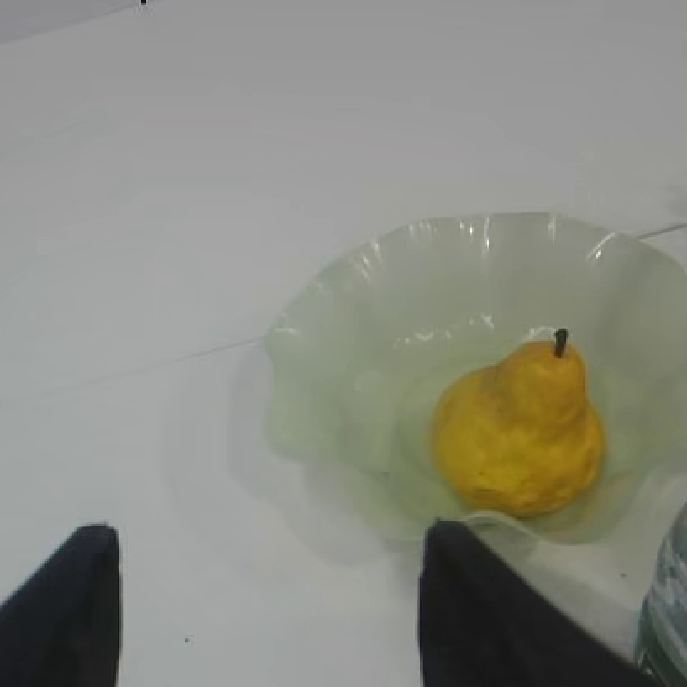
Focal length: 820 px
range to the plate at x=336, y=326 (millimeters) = 456
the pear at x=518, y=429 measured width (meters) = 0.07
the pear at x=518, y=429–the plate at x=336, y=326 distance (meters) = 0.14
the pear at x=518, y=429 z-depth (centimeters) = 35
